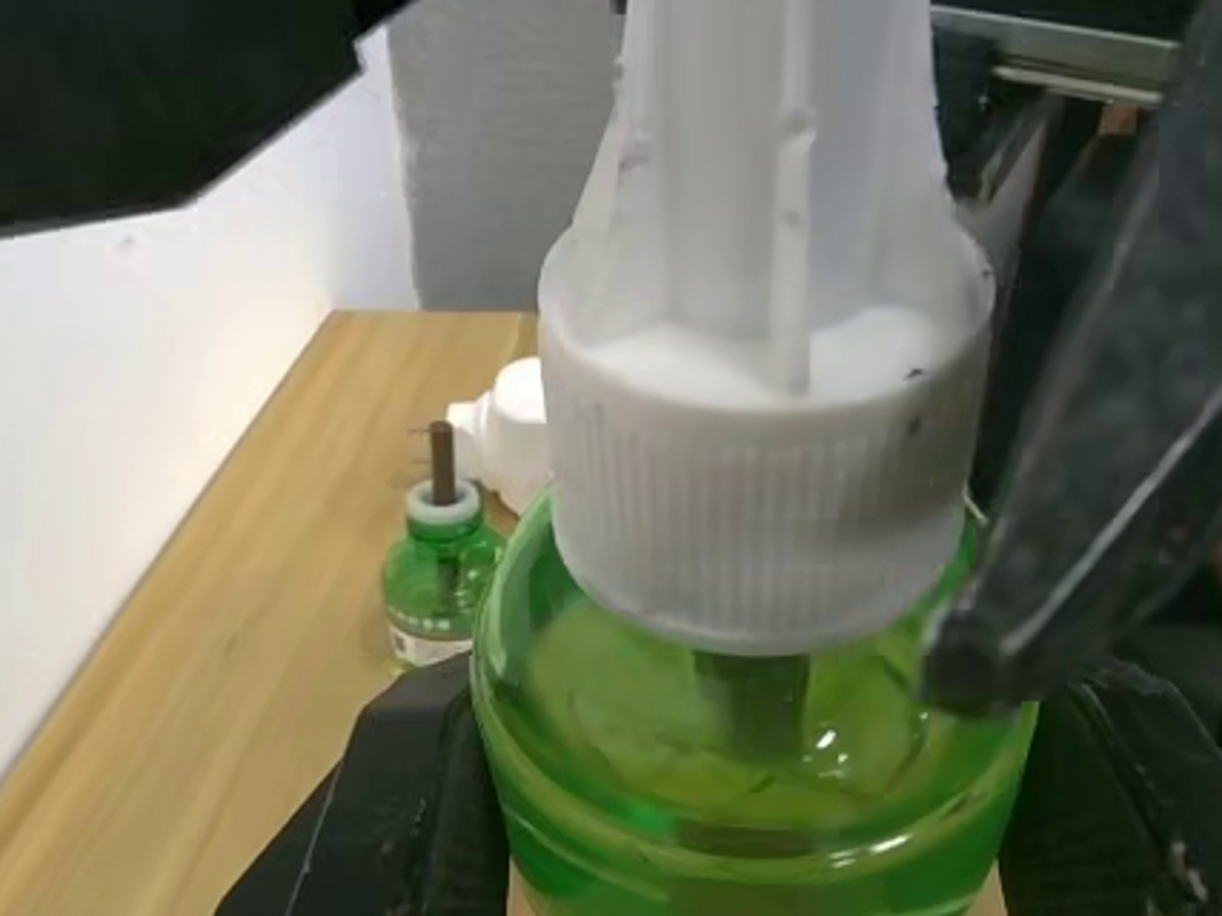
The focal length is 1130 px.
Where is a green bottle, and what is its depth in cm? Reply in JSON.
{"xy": [754, 840], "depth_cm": 6.9}
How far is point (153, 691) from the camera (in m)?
0.377
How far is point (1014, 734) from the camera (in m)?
0.074
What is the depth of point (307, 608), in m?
0.412
